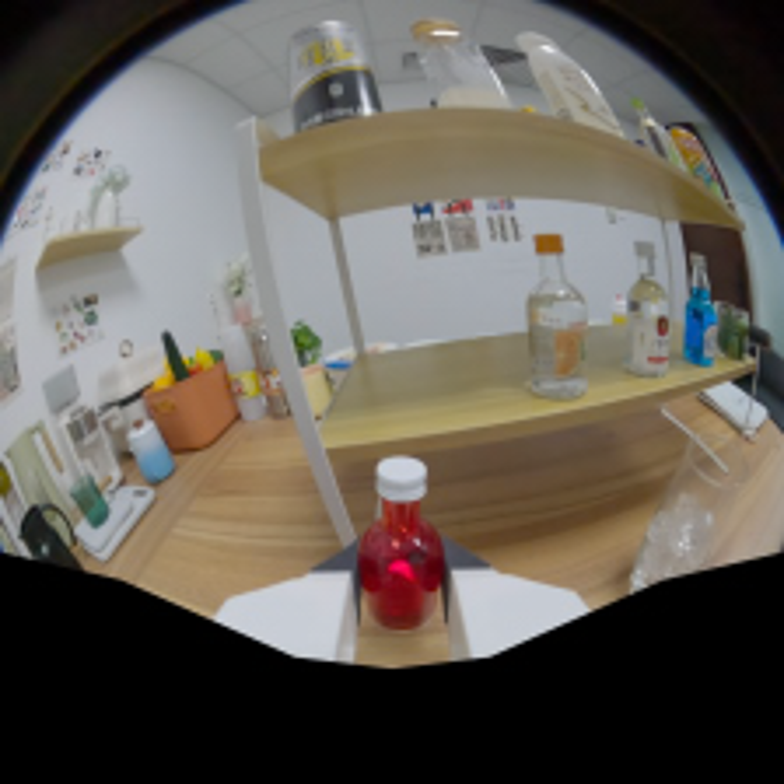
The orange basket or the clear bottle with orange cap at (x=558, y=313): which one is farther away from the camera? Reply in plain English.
Between the orange basket and the clear bottle with orange cap at (x=558, y=313), the object deeper in the scene is the orange basket.
